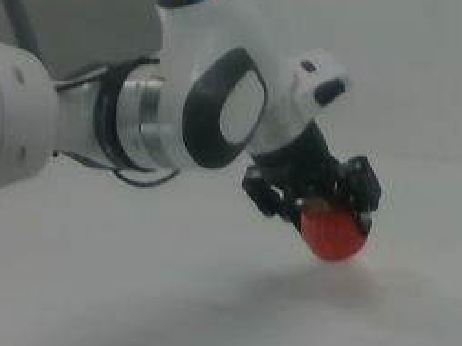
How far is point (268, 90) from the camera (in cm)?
103.0
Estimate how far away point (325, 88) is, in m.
1.071
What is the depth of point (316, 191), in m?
1.141
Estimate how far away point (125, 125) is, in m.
0.963
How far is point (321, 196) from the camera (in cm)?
115.0
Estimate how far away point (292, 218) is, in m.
1.207
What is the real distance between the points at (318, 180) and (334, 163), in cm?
2.4
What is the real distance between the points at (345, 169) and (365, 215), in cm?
7.0
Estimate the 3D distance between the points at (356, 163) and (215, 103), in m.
0.227
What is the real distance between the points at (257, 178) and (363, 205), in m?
0.117
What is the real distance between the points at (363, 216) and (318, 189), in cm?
6.8
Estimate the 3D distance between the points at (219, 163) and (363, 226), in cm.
25.6
